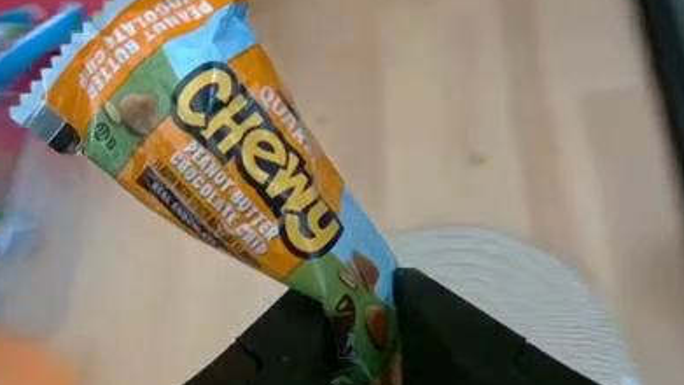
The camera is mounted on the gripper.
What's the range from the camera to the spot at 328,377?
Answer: 92 mm
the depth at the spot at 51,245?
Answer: 422 mm
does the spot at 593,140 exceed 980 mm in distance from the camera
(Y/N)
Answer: N
